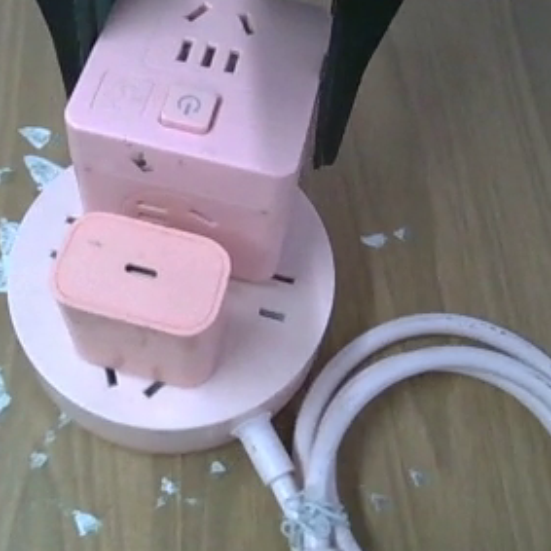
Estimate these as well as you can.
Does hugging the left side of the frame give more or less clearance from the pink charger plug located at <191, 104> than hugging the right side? Less.
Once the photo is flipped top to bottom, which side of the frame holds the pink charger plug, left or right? Left.
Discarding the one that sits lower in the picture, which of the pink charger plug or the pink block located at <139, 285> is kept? The pink charger plug.
